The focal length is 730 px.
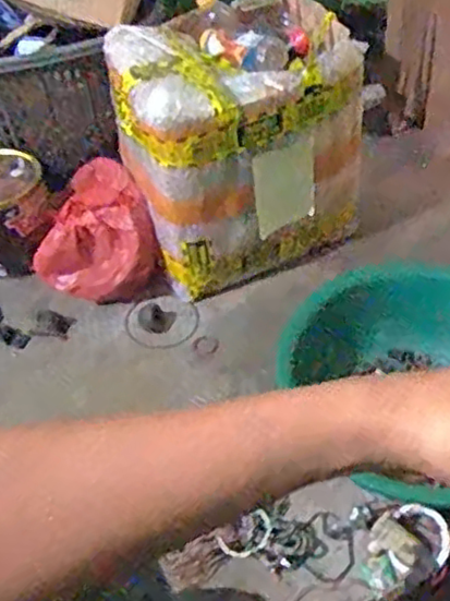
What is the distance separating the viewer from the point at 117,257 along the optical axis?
1129 millimetres

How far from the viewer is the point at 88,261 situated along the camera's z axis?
1138 mm

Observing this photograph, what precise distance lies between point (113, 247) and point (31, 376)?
24.5 centimetres

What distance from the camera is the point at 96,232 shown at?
1.119 meters

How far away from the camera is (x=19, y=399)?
45.47 inches

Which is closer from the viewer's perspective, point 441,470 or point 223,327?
point 441,470

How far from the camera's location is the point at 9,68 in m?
1.119

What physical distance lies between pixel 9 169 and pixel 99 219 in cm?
19.9

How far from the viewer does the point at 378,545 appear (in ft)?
2.807

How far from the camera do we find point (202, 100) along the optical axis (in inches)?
37.05

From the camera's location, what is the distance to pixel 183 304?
1.133 m

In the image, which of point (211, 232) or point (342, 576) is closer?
point (342, 576)

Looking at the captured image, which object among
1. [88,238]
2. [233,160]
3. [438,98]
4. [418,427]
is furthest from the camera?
[438,98]

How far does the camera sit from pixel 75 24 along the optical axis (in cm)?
109.3

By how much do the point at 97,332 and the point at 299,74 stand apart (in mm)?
502

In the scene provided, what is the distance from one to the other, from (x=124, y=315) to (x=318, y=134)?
40.5 centimetres

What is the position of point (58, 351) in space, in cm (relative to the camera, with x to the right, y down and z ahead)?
(-26.4, 8.2, 115.9)

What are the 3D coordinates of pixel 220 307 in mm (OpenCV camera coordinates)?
(-6, 11, 1168)

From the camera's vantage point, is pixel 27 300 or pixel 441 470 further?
pixel 27 300

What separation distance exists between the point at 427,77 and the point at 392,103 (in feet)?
0.252

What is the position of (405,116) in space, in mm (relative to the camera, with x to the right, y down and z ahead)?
(350, -355, 1403)

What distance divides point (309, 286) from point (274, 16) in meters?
0.436

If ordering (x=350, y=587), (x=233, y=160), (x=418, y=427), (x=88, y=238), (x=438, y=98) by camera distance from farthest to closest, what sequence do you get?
1. (x=438, y=98)
2. (x=88, y=238)
3. (x=233, y=160)
4. (x=350, y=587)
5. (x=418, y=427)
